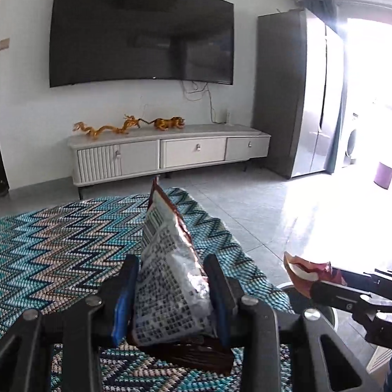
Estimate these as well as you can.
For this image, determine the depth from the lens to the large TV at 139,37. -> ~126.0 centimetres.
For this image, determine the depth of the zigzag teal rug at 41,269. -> ~28.7 centimetres.
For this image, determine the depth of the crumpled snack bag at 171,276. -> ~9.3 centimetres.
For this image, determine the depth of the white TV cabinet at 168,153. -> ~157.6 centimetres.
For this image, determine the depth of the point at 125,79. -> ~138.0 centimetres.
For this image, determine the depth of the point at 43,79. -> ~106.7 centimetres.
